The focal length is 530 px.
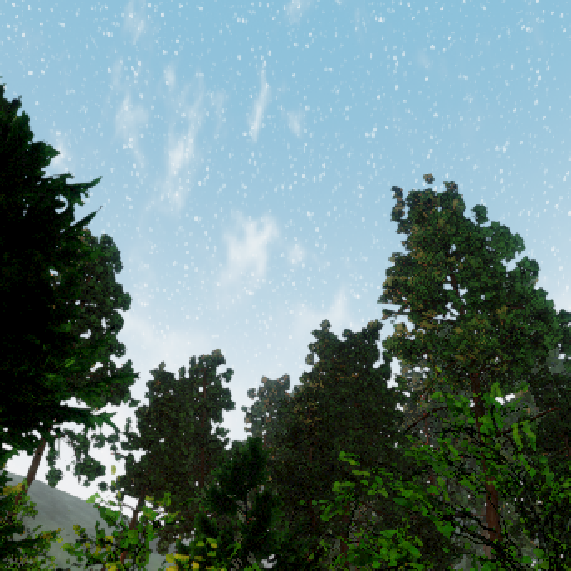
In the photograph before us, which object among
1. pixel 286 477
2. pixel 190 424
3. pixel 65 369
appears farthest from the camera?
pixel 190 424

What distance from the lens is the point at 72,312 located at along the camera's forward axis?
2.86 m

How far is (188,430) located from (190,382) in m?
10.1

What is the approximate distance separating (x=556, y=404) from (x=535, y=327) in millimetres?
7357

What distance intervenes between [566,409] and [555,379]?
2824mm

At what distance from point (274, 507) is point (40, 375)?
885 inches

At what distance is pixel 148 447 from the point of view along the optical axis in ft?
133

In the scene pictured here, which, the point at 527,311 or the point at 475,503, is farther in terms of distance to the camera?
the point at 475,503

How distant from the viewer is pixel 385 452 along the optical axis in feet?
182

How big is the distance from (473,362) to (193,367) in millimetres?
28531

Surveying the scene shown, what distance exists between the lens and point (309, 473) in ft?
130

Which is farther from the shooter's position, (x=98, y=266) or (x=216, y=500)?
(x=98, y=266)

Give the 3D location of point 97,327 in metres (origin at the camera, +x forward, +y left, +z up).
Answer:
(37.88, 13.87, -3.22)

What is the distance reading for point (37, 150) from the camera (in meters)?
4.95

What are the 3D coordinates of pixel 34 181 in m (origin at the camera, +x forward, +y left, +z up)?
(4.83, 2.34, 0.94)

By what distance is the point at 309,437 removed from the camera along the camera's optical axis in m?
44.4

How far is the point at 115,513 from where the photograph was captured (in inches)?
356

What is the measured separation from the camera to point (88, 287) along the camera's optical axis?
3879 centimetres

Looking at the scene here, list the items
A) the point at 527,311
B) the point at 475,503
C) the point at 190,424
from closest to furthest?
the point at 190,424
the point at 527,311
the point at 475,503

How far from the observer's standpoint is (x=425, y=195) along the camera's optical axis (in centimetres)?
6397

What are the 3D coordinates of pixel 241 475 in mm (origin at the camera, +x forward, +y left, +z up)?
(22281, 1928, -8247)

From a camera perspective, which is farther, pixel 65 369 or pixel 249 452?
pixel 249 452

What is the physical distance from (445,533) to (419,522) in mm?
43894
